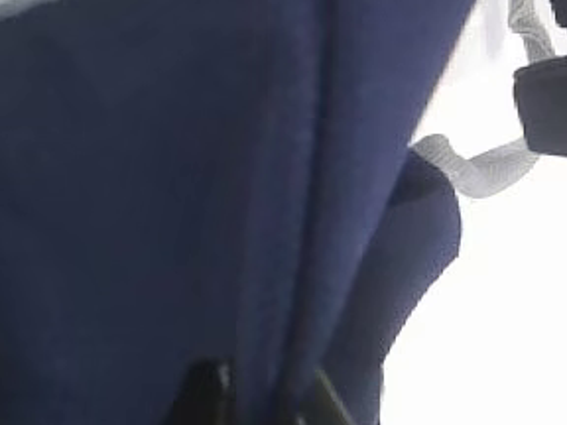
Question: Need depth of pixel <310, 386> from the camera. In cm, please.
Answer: 10.4 cm

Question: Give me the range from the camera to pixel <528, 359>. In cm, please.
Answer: 43.5 cm

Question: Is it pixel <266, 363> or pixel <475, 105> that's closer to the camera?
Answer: pixel <266, 363>

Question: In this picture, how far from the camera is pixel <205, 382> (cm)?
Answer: 10.9 cm

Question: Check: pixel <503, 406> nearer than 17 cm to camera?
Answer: no

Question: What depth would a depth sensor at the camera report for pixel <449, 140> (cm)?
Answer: 39.9 cm

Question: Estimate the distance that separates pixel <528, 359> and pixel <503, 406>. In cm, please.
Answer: 2.5 cm

